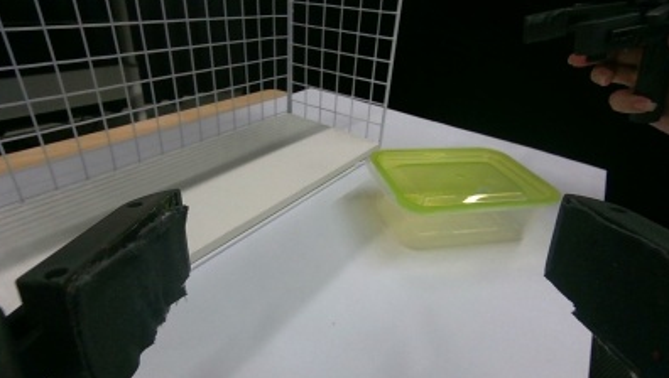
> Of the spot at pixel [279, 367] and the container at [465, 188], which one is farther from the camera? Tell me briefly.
The container at [465, 188] is further.
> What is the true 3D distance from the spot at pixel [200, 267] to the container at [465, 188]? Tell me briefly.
About 23.3 centimeters.
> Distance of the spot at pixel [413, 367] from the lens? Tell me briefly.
Somewhere near 21.6 centimeters.
